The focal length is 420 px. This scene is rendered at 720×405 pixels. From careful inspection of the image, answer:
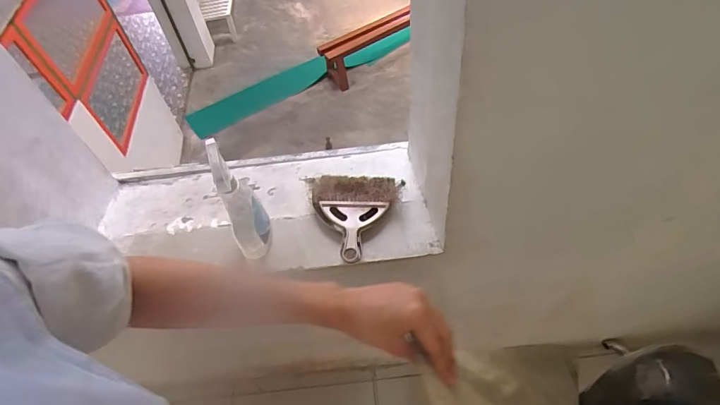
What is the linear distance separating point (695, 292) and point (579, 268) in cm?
46.2

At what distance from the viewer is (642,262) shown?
86.8 cm

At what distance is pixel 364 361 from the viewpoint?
1170 mm

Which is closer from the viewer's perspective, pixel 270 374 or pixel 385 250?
pixel 385 250

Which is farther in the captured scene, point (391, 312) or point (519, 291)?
point (519, 291)

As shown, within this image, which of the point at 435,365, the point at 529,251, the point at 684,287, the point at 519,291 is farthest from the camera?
the point at 684,287

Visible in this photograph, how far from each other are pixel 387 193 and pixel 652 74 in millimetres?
448

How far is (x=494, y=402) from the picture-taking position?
454 mm

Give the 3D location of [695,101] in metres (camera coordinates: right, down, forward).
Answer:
(0.499, -0.151, 0.629)

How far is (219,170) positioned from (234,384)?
32.70 inches

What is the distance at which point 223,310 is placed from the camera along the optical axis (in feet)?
1.268

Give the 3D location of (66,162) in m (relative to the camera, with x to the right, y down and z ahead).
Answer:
(-0.548, -0.074, 0.790)

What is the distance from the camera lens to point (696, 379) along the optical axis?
1.284 ft

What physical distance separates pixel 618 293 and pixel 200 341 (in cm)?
99.7

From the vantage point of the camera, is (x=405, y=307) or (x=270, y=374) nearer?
(x=405, y=307)

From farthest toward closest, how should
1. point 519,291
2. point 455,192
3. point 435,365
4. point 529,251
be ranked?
point 519,291 → point 529,251 → point 455,192 → point 435,365

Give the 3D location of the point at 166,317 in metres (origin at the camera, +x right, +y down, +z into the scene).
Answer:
(-0.172, 0.103, 0.378)

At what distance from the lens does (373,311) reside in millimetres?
394

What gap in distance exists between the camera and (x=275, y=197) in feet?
2.876

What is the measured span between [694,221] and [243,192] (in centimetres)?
80.3

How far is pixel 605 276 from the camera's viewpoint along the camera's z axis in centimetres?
90.1

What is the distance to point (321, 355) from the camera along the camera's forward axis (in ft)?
3.719

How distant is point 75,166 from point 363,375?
0.883m
